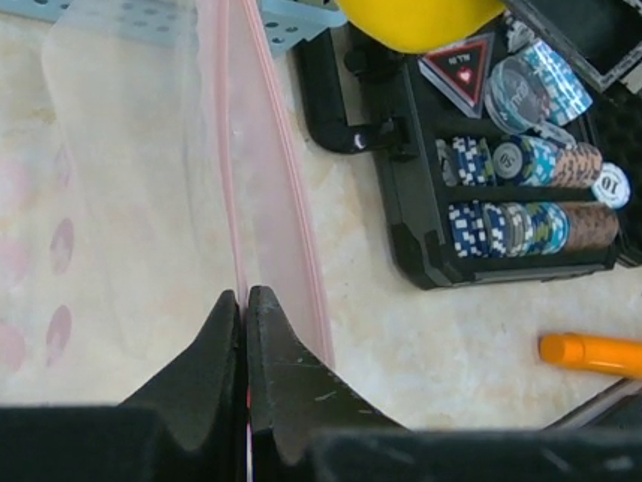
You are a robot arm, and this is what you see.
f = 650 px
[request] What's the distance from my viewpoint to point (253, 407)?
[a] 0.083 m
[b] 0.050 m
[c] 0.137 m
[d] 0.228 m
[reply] a
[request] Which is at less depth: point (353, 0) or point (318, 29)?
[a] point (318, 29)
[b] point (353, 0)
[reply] b
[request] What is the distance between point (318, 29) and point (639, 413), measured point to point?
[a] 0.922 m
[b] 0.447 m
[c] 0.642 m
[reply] b
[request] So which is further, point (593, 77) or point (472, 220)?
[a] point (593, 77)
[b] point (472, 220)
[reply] b
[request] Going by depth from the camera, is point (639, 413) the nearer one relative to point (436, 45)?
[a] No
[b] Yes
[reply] a
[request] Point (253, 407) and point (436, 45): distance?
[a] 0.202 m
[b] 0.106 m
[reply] a
